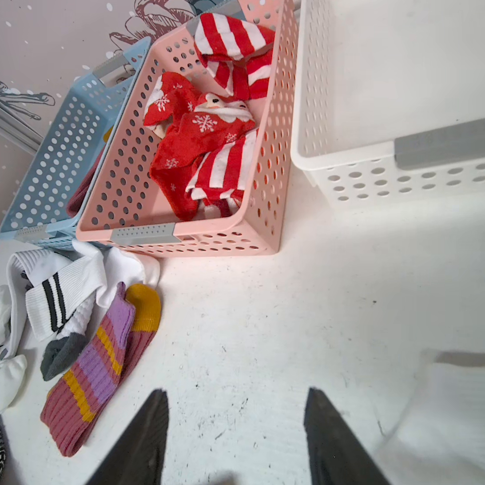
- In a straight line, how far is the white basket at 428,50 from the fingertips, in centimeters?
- 33.7 centimeters
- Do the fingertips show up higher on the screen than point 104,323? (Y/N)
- N
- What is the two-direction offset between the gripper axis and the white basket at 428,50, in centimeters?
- right 18.2 centimeters and up 10.6 centimeters
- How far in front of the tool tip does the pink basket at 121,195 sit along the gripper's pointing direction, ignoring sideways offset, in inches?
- 11.2 inches
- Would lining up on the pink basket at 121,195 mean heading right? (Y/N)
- N
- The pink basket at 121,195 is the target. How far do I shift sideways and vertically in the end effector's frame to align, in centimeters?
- left 14.0 centimeters and down 3.6 centimeters
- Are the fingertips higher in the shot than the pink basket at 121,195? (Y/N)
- N
